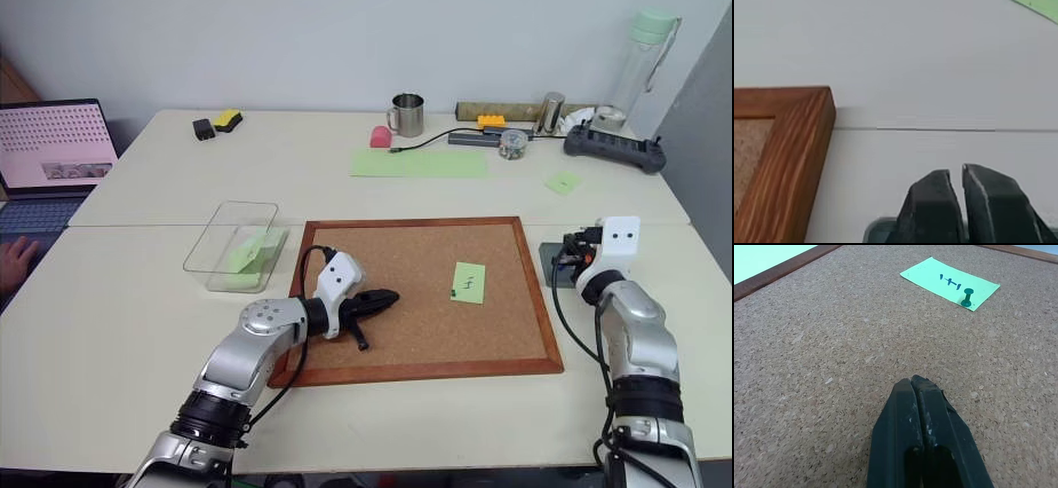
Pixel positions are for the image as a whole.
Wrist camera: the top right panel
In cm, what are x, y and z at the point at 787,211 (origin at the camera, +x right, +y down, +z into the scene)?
(-3.4, 2.9, 15.4)

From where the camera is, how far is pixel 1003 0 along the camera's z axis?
291 mm

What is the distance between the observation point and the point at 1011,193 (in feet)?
0.259

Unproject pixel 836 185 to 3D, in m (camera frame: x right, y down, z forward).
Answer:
(-0.022, 0.024, 0.180)

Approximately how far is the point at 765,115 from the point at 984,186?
13.1 centimetres

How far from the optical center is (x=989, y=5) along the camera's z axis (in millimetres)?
288

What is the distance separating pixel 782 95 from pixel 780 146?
0.101 ft

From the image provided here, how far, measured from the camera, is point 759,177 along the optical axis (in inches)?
6.61

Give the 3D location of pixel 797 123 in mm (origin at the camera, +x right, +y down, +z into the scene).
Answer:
(-38, 1, 187)

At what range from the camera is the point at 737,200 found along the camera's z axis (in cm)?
16.2

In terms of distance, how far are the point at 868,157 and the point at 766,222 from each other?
5.2 centimetres

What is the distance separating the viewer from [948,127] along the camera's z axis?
8.01 inches

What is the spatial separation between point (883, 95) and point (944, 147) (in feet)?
0.143

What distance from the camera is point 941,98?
0.719ft

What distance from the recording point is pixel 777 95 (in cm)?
20.2

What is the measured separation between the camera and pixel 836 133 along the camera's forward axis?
0.203 m
